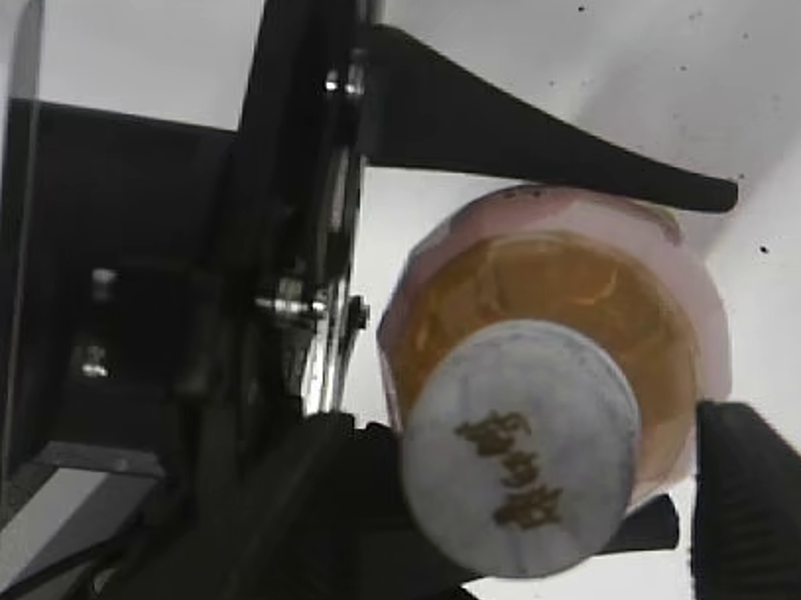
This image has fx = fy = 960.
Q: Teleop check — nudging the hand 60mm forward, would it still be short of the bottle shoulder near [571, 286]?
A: no
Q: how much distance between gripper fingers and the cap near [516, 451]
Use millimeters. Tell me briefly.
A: The Euclidean distance from the gripper fingertips to the cap near [516, 451] is 8mm.
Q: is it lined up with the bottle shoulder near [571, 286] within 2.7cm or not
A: yes
